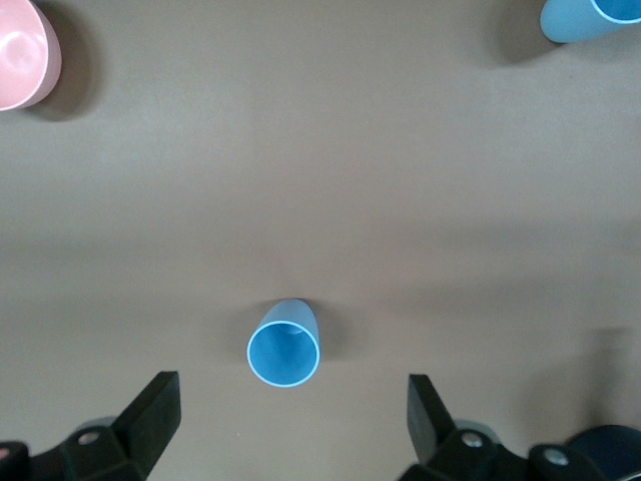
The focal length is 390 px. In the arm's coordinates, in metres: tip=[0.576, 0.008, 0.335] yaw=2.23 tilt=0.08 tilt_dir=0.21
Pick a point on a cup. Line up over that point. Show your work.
Cup: at (283, 346)
Going straight down, the gripper lands at: (320, 239)
Error right in the picture ≈ -0.048 m
Error up in the picture ≈ -0.132 m
Picture right, in the arm's axes = (cos(yaw), sin(yaw)) = (cos(2.23), sin(2.23)) = (-0.612, 0.790)
Picture up, in the arm's axes = (-sin(yaw), cos(yaw)) = (-0.790, -0.612)
Move = error right * picture right + error up * picture up = -0.048 * (-0.612, 0.790) + (-0.132) * (-0.790, -0.612) = (0.134, 0.043) m
Target = tip + move = (0.576, 0.008) + (0.134, 0.043) = (0.710, 0.051) m
Distance to move = sqrt(0.134^2 + 0.043^2) = 0.141 m
Lined up before the move (within 0.02 m)? 0.141 >= 0.02, so no
